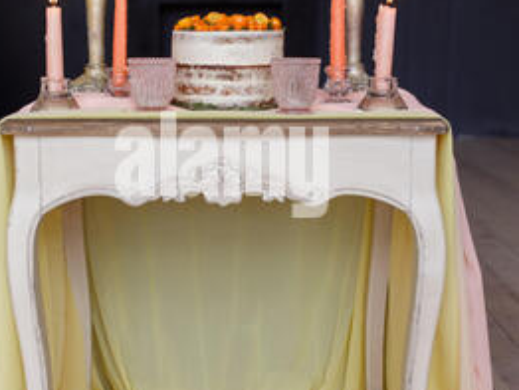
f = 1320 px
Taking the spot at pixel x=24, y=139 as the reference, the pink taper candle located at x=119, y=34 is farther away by 0.3 m.
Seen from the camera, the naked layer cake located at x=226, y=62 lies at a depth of 2.1 m.
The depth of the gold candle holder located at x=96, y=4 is 2.6 m.
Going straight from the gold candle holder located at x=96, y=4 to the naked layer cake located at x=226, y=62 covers 0.5 m.
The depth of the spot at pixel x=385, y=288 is 2.5 m.
